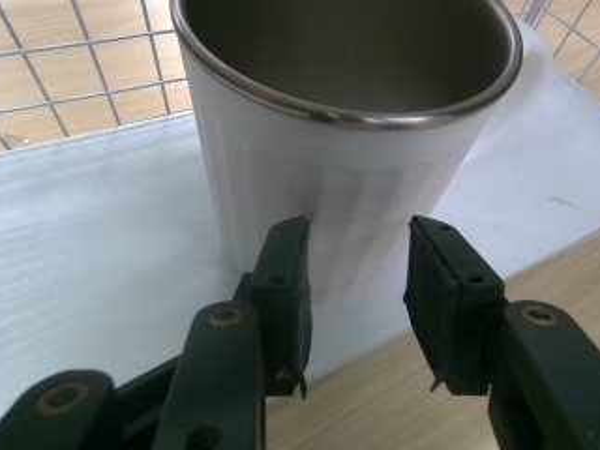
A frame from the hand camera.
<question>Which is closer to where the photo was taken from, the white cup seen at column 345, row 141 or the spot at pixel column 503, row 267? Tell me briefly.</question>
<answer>The white cup seen at column 345, row 141 is closest.</answer>
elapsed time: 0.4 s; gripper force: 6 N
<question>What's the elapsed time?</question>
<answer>The elapsed time is 0.4 s.</answer>
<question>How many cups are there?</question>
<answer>There is one cup.</answer>
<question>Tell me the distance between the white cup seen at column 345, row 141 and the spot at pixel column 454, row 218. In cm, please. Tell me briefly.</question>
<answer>Somewhere around 14cm.</answer>
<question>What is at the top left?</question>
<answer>A metal wire grid</answer>
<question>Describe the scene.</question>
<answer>A white cup with a shiny metal rim stands on a pale, flat surface, with two black gripper fingers in front of it. Metal wire grid is visible behind it. Light wood-grain surfaces show at the top and bottom of the view.</answer>
